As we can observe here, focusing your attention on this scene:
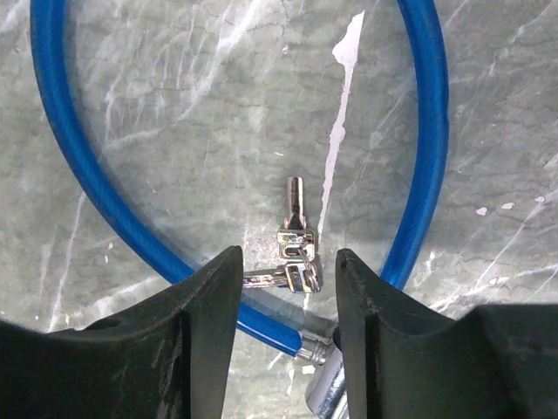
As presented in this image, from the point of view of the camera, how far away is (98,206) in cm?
18.8

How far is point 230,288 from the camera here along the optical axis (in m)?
0.121

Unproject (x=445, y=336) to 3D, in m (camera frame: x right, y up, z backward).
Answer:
(0.018, -0.014, -0.040)

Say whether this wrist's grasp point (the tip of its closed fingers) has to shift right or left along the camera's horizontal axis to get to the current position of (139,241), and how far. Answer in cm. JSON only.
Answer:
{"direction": "left", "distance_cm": 7.2}

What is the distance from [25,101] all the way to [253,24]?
0.396ft

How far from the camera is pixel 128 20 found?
170 millimetres

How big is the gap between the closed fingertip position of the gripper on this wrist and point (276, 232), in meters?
0.037

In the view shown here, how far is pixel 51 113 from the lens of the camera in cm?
17.9

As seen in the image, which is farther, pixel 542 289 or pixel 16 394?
pixel 542 289

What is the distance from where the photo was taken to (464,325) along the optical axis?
0.036 m

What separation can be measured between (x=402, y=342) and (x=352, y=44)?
13.6 cm

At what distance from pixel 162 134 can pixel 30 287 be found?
0.423 feet

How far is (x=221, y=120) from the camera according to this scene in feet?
0.572

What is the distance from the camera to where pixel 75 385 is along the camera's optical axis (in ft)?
0.156

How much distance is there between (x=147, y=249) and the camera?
0.190 meters

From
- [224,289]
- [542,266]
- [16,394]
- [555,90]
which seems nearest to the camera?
[16,394]

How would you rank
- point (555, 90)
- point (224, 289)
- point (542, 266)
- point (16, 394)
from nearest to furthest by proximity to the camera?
point (16, 394)
point (224, 289)
point (555, 90)
point (542, 266)

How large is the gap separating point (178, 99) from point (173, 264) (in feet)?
0.260

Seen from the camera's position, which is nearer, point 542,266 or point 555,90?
point 555,90

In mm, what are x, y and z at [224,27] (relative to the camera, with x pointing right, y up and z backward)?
(-23, 77, -162)

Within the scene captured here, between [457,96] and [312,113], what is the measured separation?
0.061 meters

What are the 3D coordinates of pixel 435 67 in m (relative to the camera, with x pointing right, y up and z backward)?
(0.059, 0.054, -0.139)

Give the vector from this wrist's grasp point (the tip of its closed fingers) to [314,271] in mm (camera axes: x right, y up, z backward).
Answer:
(13, -12, -35)

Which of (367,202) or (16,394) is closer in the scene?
(16,394)

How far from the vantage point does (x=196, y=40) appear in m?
0.166

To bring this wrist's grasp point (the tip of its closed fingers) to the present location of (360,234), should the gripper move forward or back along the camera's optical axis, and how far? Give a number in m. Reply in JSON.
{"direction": "forward", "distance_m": 0.028}
